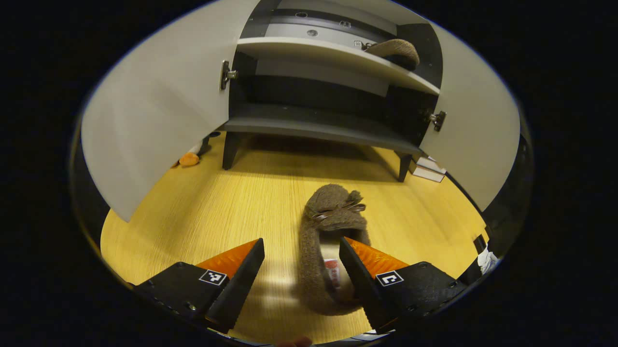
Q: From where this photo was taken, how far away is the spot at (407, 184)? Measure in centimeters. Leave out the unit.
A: 36.8
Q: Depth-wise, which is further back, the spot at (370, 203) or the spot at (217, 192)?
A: spot at (370, 203)
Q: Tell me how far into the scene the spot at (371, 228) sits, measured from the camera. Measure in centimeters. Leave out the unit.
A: 23.7
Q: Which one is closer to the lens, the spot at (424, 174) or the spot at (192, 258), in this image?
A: spot at (192, 258)
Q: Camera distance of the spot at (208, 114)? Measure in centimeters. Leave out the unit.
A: 18.2
